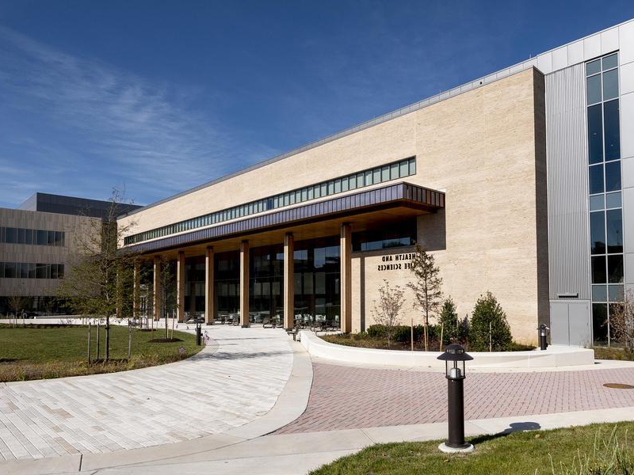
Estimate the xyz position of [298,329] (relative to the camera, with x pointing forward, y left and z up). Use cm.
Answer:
(3493, 124, -612)

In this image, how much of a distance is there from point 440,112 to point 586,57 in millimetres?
7626

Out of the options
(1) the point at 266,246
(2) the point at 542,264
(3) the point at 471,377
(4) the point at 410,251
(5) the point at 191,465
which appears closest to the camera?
(5) the point at 191,465

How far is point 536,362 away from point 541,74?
51.4ft

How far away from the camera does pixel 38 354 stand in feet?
75.0

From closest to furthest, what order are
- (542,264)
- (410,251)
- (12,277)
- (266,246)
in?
(542,264)
(410,251)
(266,246)
(12,277)

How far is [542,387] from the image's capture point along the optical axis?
14768mm

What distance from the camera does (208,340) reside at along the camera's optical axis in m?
29.6

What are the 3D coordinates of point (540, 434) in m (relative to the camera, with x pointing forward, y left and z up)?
(9.04, -3.81, -3.36)

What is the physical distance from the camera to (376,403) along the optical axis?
12.4 m

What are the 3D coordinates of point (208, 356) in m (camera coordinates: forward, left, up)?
(21.76, 4.51, -4.93)

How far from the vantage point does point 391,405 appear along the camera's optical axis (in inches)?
478

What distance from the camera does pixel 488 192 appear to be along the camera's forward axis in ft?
89.3

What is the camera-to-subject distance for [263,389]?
14.3m

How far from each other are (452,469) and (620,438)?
10.9 ft

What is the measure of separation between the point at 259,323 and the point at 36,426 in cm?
3645

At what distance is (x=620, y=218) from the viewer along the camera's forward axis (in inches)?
975

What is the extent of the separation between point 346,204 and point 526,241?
9.97 meters

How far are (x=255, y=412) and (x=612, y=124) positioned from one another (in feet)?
74.0

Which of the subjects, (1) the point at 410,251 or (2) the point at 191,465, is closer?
(2) the point at 191,465

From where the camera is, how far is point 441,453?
800 centimetres

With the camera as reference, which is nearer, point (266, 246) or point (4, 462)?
point (4, 462)
